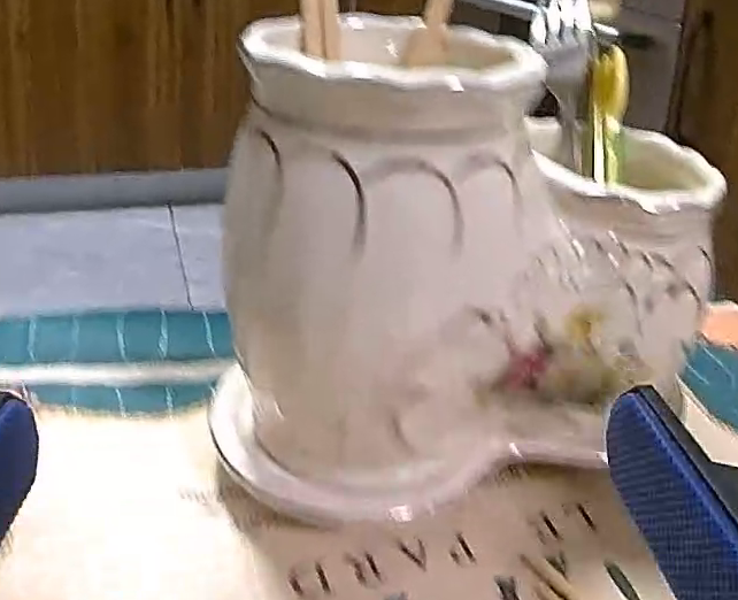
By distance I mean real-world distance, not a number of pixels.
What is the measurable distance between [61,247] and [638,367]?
4.691ft

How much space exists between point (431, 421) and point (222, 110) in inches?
59.45

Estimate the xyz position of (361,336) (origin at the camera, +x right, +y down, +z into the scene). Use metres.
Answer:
(-0.002, 0.009, 0.180)

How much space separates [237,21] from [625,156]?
4.651 ft

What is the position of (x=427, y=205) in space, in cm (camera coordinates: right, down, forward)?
(1.4, -2.2, 16.8)

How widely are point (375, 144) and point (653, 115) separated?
644 mm

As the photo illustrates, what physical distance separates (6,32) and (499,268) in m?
1.515

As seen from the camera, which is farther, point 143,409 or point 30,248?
point 30,248

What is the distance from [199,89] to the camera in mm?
1546

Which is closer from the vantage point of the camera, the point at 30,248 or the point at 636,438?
the point at 636,438

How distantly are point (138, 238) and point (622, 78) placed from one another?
1405 millimetres

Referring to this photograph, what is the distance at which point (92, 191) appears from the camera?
5.169 ft

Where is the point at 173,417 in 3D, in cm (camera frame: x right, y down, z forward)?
(-7.5, 4.7, 26.5)

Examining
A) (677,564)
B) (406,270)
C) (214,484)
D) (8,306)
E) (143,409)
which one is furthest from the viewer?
(8,306)

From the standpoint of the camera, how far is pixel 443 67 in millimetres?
216

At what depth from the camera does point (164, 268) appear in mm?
1418

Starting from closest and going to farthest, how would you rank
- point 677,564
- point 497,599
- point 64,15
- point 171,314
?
1. point 677,564
2. point 497,599
3. point 171,314
4. point 64,15

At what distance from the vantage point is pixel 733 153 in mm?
609

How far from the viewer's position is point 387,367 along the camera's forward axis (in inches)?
7.28

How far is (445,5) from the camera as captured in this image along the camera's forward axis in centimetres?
21.1

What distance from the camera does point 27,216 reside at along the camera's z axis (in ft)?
5.040

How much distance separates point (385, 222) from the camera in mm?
168

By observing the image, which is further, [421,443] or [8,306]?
[8,306]
